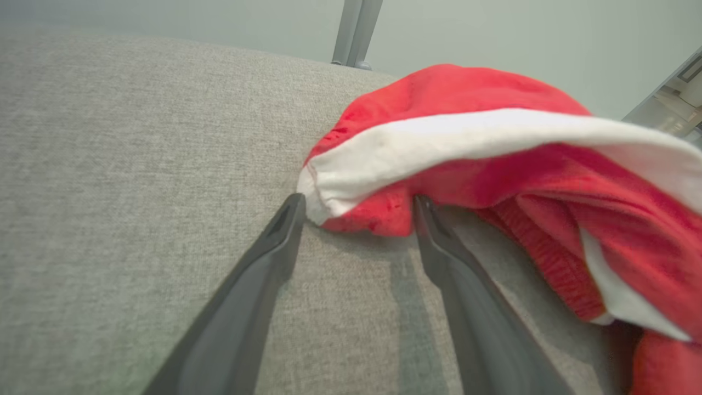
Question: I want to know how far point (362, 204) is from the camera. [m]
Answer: 0.094

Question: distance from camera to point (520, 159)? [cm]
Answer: 9.0

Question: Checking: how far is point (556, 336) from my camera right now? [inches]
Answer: 4.2

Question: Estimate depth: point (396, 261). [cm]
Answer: 10.9

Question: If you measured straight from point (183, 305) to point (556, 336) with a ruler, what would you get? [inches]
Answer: 5.5

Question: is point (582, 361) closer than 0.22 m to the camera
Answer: Yes.

